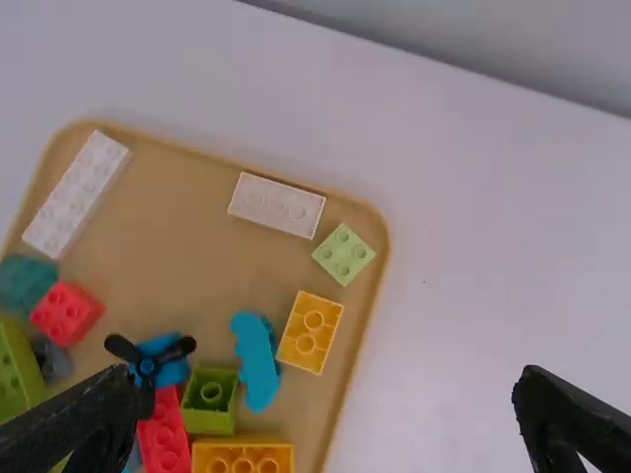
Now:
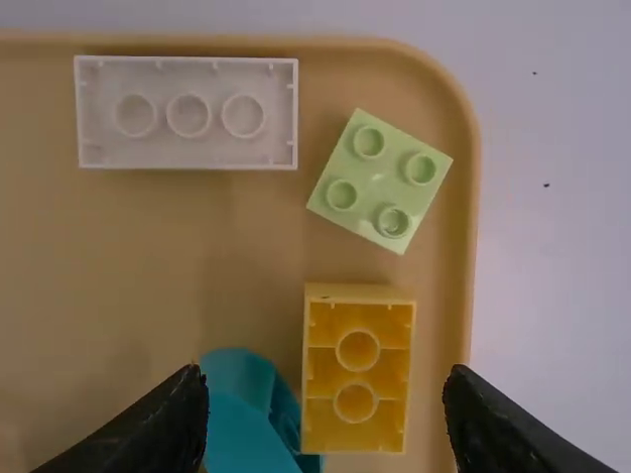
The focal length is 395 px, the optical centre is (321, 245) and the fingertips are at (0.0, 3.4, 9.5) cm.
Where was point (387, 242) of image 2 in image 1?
[339, 279]
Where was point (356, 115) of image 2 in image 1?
[341, 225]
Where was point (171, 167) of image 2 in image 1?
[262, 223]
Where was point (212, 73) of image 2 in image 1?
[291, 193]
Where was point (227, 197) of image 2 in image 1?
[279, 242]
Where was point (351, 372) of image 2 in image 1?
[308, 329]
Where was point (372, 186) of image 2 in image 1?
[339, 253]
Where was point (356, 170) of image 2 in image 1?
[335, 246]
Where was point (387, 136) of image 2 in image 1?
[350, 236]
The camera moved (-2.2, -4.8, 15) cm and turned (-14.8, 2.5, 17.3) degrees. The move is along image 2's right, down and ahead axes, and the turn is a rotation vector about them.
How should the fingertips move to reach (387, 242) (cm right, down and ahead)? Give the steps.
Match in image 1: (339, 279)
Lens distortion: small
Without the rotation = (339, 279) rotated by (14.8, -2.5, -17.3) degrees = (316, 173)
Parallax in x = 316 - 387 = -71 px
Pixels from centre = 316 - 321 = -5 px
Depth = (focal length × move right - pixels from centre × move ahead) / parallax = (395 × (-2.2) - (-5) × 15) / (-71) = (-869 - (-75)) / (-71) = -794 / (-71) = 11.2 cm
Right of the camera = (x - centre x) × depth / focal length = (387 - 321) × 11.2 / 395 = 1.9 cm
Down from the camera = (y - centre y) × depth / focal length = (242 - 245) × 11.2 / 395 = -0.1 cm
Offset = (right, down, depth) - fingertips = (1.9, -0.1, 11.2) - (0.0, 3.4, 9.5) = (1.9, -3.5, 1.7) cm
Between the fingers? no
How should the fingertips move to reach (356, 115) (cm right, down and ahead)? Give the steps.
Match in image 1: (341, 225)
Lens distortion: small
Without the rotation = (341, 225) rotated by (14.8, -2.5, -17.3) degrees = (301, 118)
Parallax in x = 301 - 356 = -55 px
Pixels from centre = 301 - 321 = -20 px
Depth = (focal length × move right - pixels from centre × move ahead) / parallax = (395 × (-2.2) - (-20) × 15) / (-55) = (-869 - (-300)) / (-55) = -569 / (-55) = 10.3 cm
Right of the camera = (x - centre x) × depth / focal length = (356 - 321) × 10.3 / 395 = 0.9 cm
Down from the camera = (y - centre y) × depth / focal length = (115 - 245) × 10.3 / 395 = -3.4 cm
Offset = (right, down, depth) - fingertips = (0.9, -3.4, 10.3) - (0.0, 3.4, 9.5) = (0.9, -6.8, 0.8) cm
Between the fingers? no
